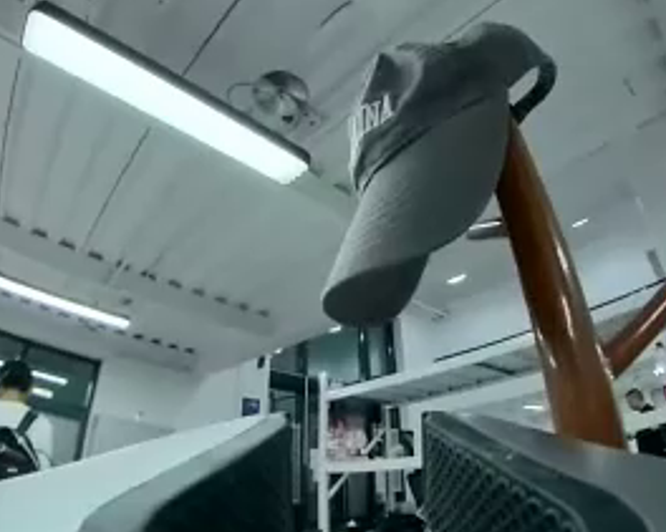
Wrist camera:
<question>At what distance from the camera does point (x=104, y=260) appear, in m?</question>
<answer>Approximately 2.98 metres.</answer>
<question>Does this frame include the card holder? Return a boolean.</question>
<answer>False</answer>
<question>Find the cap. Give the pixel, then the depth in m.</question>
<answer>(x=422, y=160), 0.19 metres</answer>
